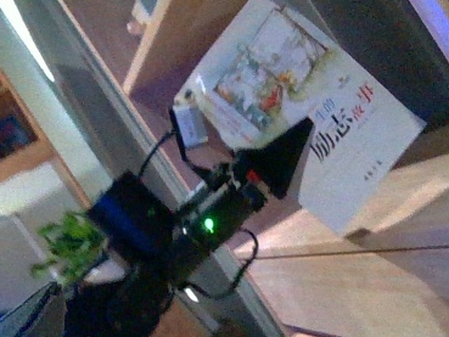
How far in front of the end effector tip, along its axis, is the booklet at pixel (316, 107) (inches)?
14.3 inches.

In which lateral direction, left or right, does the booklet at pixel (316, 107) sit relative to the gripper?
Right.

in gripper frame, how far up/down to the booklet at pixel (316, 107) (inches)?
3.6 inches down.

